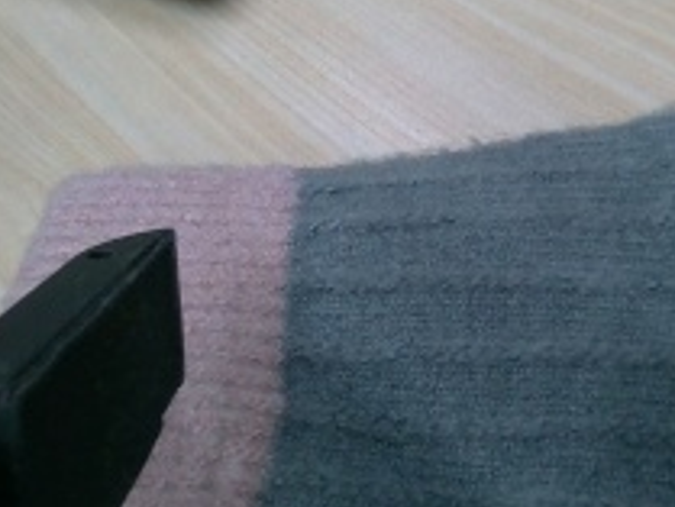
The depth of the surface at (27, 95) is 18 cm.
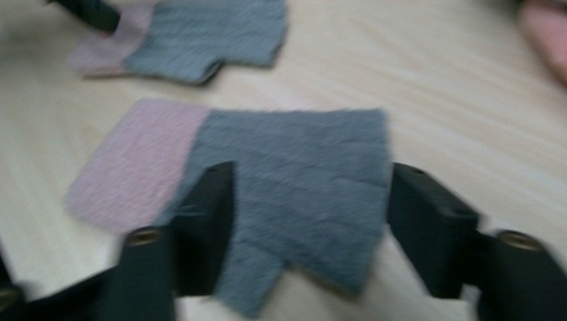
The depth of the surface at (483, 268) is 6 cm.
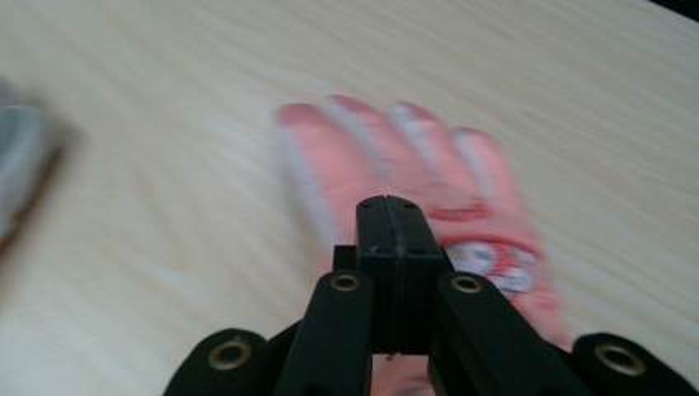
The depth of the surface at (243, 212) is 18 cm.
